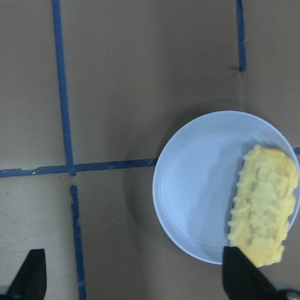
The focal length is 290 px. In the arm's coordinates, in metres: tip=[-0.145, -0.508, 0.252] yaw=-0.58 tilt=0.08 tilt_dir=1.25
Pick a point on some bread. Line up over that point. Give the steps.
Bread: at (263, 203)
Going straight down, the gripper lands at: (121, 186)
Error right in the picture ~ 0.183 m
Error up in the picture ~ -0.019 m
Picture right, in the arm's axes = (cos(yaw), sin(yaw)) = (cos(-0.58), sin(-0.58)) = (0.836, -0.548)
Picture up, in the arm's axes = (-sin(yaw), cos(yaw)) = (0.548, 0.836)
Move = error right * picture right + error up * picture up = 0.183 * (0.836, -0.548) + (-0.019) * (0.548, 0.836) = (0.143, -0.116) m
New position = tip + move = (-0.145, -0.508) + (0.143, -0.116) = (-0.002, -0.624) m
Length of the move = sqrt(0.143**2 + (-0.116)**2) = 0.184 m
Lined up already (within 0.02 m)? 0.184 >= 0.02, so no
